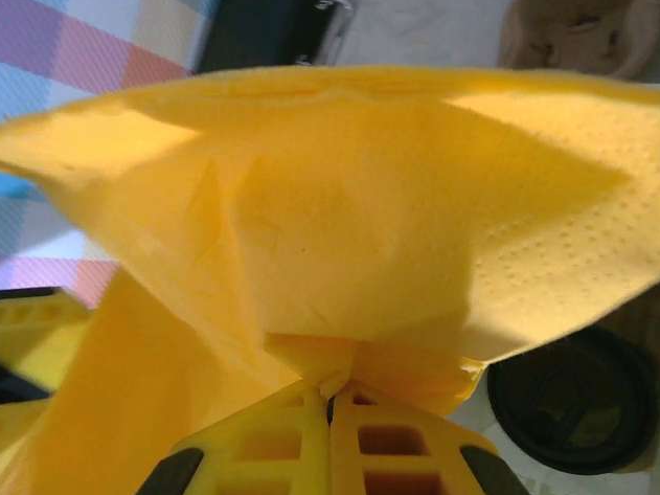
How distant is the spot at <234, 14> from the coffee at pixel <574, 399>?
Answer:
Just about 63.3 cm.
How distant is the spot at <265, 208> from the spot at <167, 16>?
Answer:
Just about 67.6 cm.
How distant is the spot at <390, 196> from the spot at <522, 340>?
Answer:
Just about 4.2 cm.
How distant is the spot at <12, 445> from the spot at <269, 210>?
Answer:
Just about 11.9 cm.
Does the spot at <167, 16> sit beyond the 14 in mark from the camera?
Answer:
Yes
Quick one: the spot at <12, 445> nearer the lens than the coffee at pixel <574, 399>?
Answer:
Yes
